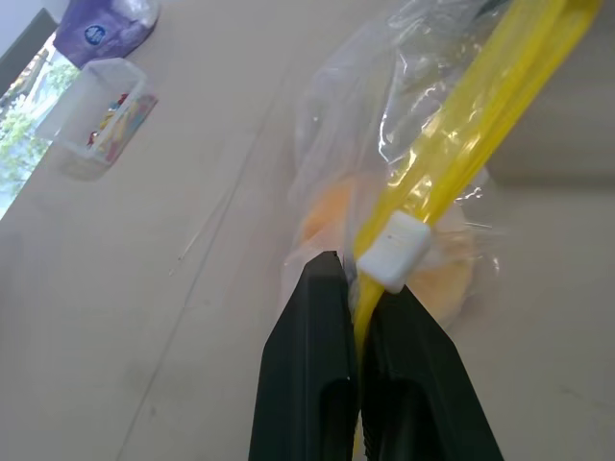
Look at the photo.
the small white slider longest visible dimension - 13 mm.
